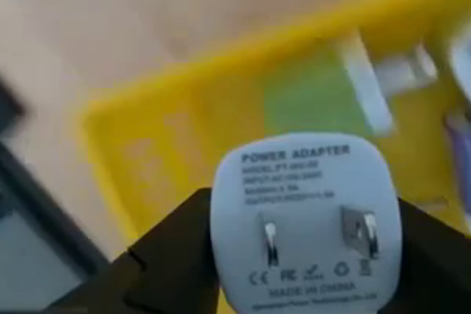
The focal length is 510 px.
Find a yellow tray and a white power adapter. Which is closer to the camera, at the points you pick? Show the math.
Yellow tray: pixel (148, 165), depth ≈ 17.2 cm
White power adapter: pixel (308, 198), depth ≈ 8.1 cm
Comparison: 8.1 < 17.2
Closer: white power adapter
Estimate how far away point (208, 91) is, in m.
0.20
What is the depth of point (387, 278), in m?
0.08
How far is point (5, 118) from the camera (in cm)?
21.3
